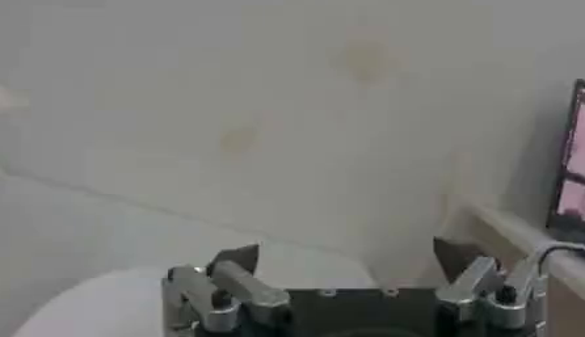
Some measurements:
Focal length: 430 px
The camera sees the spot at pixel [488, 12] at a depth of 67 cm.
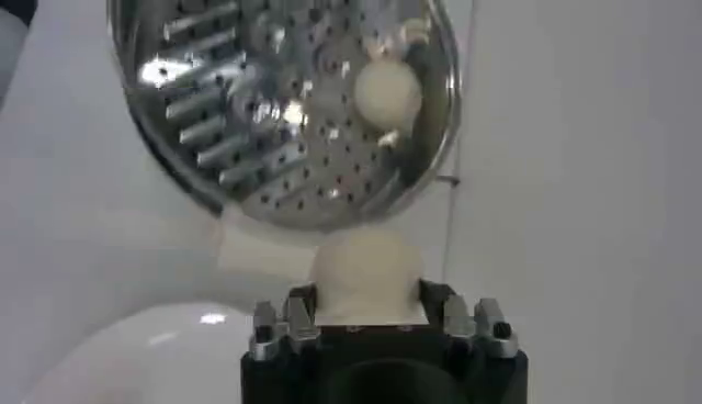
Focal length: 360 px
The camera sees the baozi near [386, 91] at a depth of 36 cm.
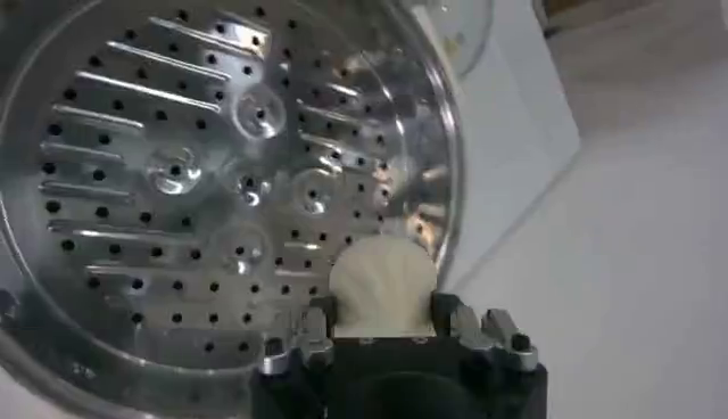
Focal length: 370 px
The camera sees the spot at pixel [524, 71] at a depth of 62 cm.
